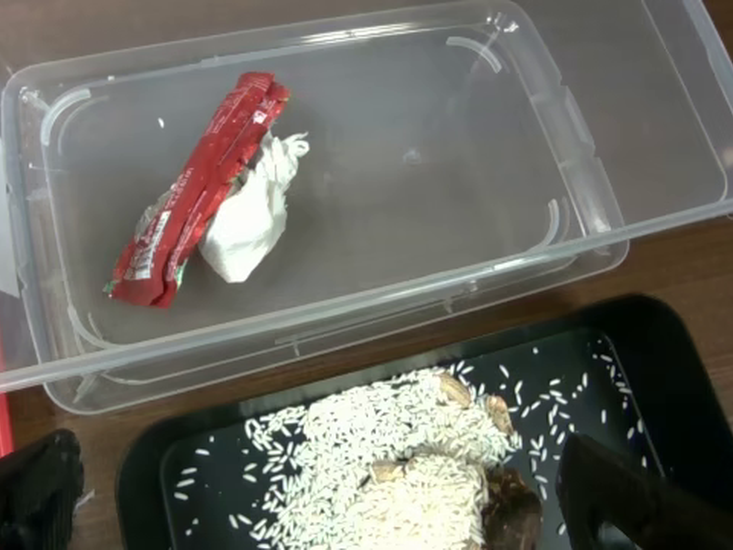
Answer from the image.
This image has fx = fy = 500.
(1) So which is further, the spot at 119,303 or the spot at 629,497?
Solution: the spot at 119,303
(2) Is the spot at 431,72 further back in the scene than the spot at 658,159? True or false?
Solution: true
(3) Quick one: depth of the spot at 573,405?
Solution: ~26.8 cm
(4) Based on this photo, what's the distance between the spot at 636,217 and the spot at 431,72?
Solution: ~14.2 cm
